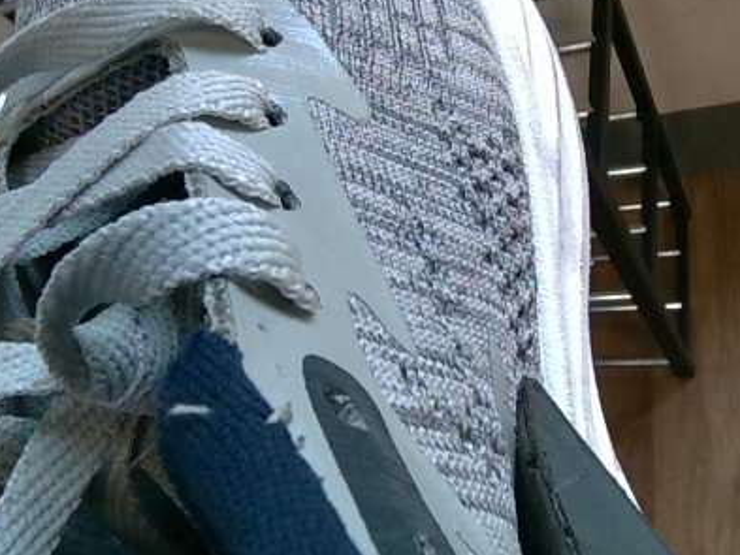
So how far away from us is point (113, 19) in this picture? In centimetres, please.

About 9.6 cm.

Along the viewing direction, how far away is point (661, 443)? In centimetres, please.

About 62.6 cm.

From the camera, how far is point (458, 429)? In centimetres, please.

About 7.7 cm.

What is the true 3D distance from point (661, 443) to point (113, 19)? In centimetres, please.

About 62.5 cm.

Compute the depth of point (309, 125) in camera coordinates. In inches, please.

About 3.5 in.

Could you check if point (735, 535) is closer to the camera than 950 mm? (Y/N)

Y.

